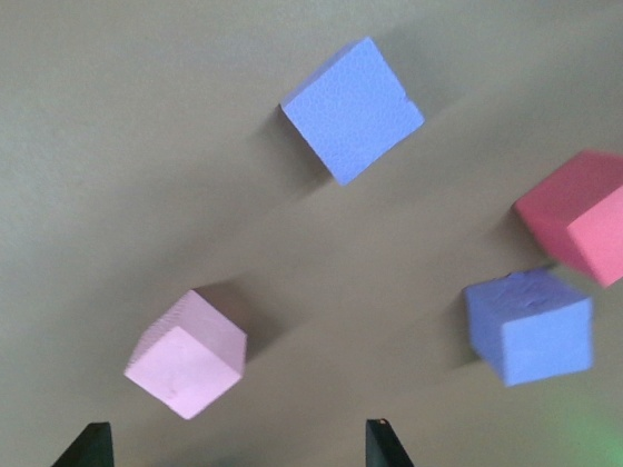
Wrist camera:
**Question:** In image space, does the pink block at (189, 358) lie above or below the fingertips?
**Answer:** The pink block at (189, 358) appears above the fingertips in the photo.

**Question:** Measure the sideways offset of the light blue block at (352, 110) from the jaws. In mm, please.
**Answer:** That's 58 millimeters right.

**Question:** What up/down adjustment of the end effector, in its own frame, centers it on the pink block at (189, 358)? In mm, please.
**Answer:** Shift 21 millimeters down.

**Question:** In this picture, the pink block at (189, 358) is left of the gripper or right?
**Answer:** I'm going with left.

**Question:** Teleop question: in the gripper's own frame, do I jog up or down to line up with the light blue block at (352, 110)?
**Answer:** It's up.

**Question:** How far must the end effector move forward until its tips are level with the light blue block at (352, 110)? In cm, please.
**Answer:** Approximately 9.5 centimeters.

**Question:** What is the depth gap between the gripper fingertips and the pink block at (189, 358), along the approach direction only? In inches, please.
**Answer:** The pink block at (189, 358) is 5.6 inches ahead.

